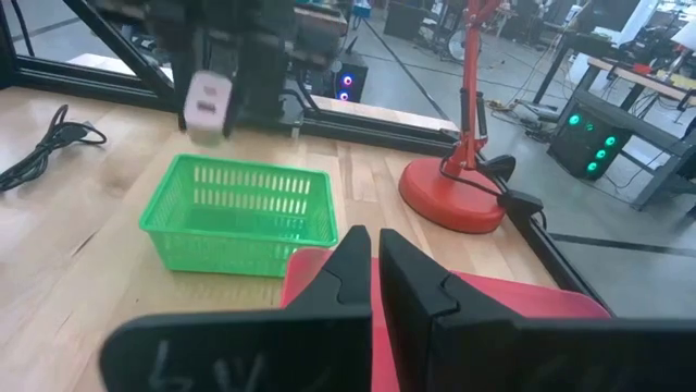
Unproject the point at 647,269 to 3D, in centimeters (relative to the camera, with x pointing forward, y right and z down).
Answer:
(217.9, 187.4, 47.1)

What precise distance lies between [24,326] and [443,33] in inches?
203.15

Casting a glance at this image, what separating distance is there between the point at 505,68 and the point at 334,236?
15.861ft

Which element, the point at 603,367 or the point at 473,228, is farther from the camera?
the point at 473,228

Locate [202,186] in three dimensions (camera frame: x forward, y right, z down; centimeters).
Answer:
(35.4, -14.6, -0.7)

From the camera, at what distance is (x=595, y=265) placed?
6.860ft

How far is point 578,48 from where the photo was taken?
3.50 meters

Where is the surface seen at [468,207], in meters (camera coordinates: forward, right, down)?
(0.444, 0.152, 0.017)

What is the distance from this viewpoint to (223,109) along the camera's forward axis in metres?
0.26

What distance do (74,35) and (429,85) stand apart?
323.0cm

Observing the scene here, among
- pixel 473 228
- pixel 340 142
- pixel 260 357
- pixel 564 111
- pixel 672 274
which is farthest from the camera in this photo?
pixel 564 111

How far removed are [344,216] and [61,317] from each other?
0.884 ft

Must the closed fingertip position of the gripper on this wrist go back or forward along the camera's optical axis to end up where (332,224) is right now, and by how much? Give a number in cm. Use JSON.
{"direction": "forward", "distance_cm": 19.7}

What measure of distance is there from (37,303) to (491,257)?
42.3 cm

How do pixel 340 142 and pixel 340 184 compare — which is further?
pixel 340 142

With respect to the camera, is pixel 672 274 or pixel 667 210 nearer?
pixel 672 274

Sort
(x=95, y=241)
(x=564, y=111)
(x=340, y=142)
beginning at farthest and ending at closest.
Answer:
(x=564, y=111) > (x=340, y=142) > (x=95, y=241)

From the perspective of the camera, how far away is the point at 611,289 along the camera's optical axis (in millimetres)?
1935

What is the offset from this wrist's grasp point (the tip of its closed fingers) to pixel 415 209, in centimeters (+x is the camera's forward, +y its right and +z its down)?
(34.6, 7.7, 0.1)

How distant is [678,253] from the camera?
2441 mm

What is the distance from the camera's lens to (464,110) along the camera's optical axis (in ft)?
1.58

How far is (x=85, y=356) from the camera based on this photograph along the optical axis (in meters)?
0.23

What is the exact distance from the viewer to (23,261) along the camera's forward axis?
273mm

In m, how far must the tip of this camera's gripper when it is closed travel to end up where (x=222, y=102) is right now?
0.20

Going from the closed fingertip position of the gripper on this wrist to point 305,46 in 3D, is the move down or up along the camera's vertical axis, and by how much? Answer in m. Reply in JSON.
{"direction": "up", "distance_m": 0.138}

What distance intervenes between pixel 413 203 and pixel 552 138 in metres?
3.66

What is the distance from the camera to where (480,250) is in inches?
16.48
